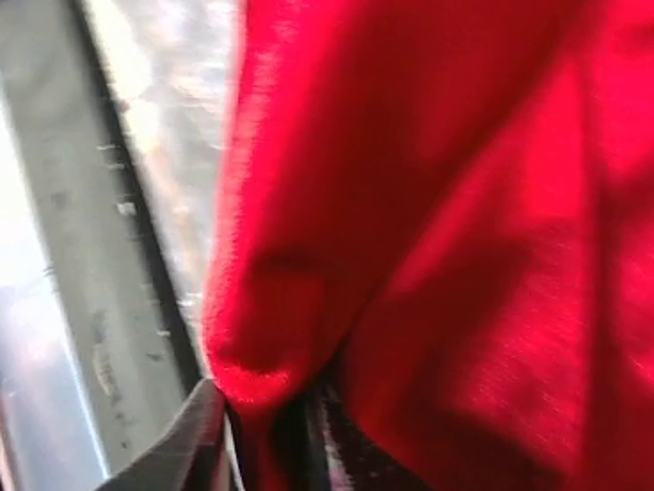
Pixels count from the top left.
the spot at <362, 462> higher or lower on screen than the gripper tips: lower
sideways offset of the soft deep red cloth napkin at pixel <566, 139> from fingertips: 47 millimetres right
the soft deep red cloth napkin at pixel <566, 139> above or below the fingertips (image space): above
